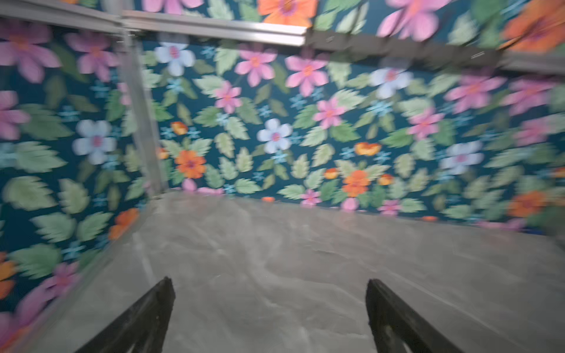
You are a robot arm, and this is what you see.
1. how far is the surface at x=384, y=287 from the surface at x=419, y=233 in real life
(Unit: inches)
22.7
2. Which is further off, the surface at x=384, y=287 or the surface at x=437, y=168?
surface at x=437, y=168
3. Need to know the nearer one: the surface at x=419, y=233 or the surface at x=379, y=210.
surface at x=419, y=233
4. Let me know the depth of the surface at x=478, y=131. (Unit: inches)
19.6
